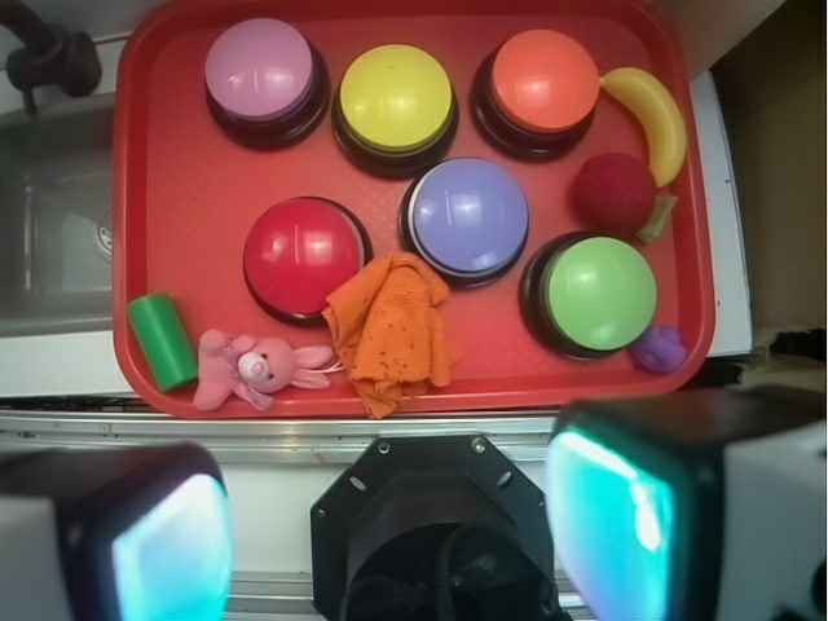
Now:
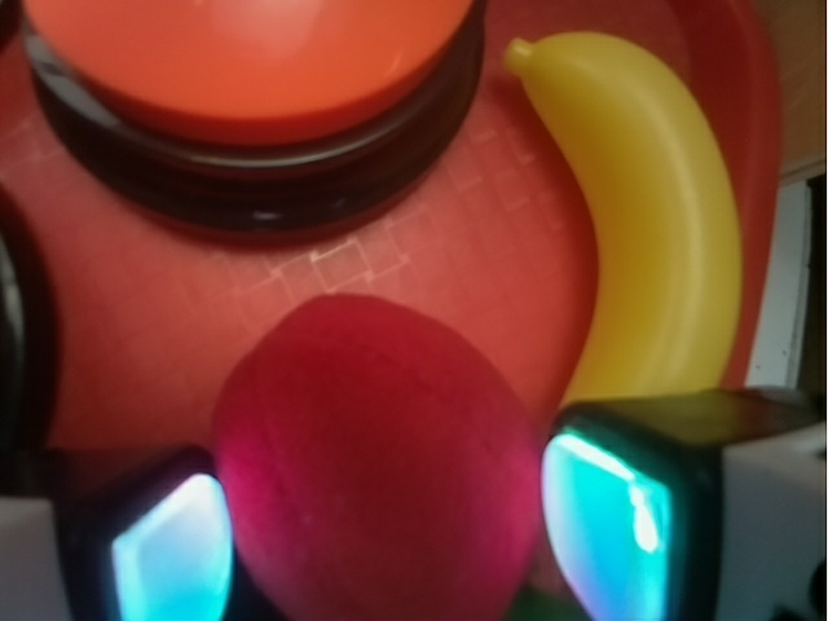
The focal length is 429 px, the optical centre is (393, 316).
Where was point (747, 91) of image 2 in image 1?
[670, 56]
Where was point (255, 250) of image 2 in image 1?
[553, 161]
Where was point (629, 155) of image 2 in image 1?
[641, 97]
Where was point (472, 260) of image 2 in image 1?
[608, 141]
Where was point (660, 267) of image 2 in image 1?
[659, 121]
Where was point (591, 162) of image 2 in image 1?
[631, 102]
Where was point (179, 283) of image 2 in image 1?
[539, 176]
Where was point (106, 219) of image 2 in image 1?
[515, 167]
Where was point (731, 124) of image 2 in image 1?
[668, 69]
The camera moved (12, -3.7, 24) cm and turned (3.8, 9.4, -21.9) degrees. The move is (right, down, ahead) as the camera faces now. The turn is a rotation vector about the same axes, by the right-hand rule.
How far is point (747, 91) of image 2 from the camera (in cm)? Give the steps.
In image 1: (670, 56)
Lens distortion: too large to triangulate
Depth by eye ≈ 9.1 cm
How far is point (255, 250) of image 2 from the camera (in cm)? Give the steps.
In image 1: (553, 161)
Lens distortion: small
Corrected for the turn = (553, 161) rotated by (-3.8, -9.4, 21.9) degrees = (513, 252)
Shift in x = 513 − 255 = 258 px
Pixels from centre = 513 − 393 = 120 px
Depth = (focal length × move right − pixels from centre × move ahead) / shift = (429 × 12 − 120 × 24) / 258 = (5148 − 2880) / 258 = 2268 / 258 = 8.8 cm
